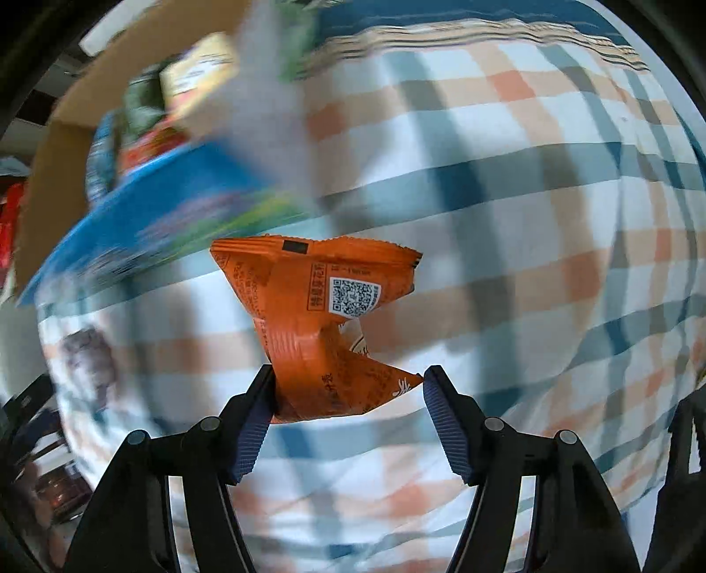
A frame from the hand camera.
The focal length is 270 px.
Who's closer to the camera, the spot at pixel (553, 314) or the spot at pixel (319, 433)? the spot at pixel (553, 314)
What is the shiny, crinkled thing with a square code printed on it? It is a small sealed packet, probably of a snack.
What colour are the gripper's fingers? Black
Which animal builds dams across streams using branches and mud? Beavers build dams out of branches and mud.
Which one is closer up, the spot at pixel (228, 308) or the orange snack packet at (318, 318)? the orange snack packet at (318, 318)
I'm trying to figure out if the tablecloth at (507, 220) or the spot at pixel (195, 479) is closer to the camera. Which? the spot at pixel (195, 479)
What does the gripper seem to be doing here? Picking up or moving a small packet
